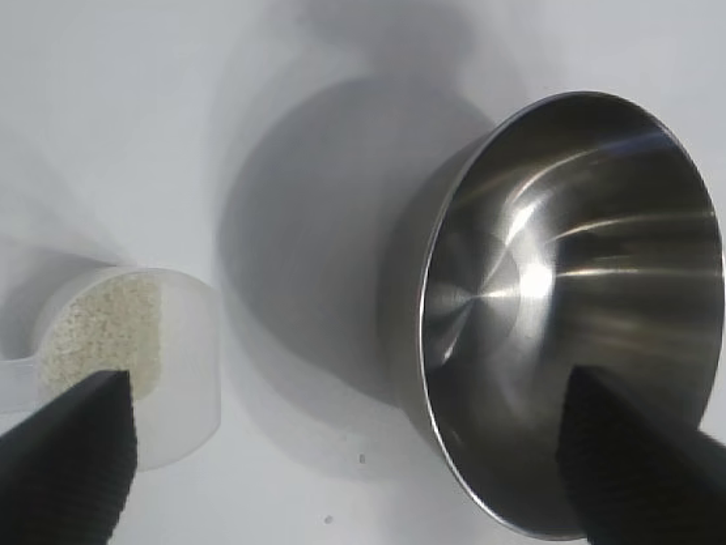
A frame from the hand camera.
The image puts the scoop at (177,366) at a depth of 309 mm.
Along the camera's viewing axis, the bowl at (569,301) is 400 mm out.
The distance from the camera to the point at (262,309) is 355 mm.
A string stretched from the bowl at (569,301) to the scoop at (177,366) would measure 227 mm.
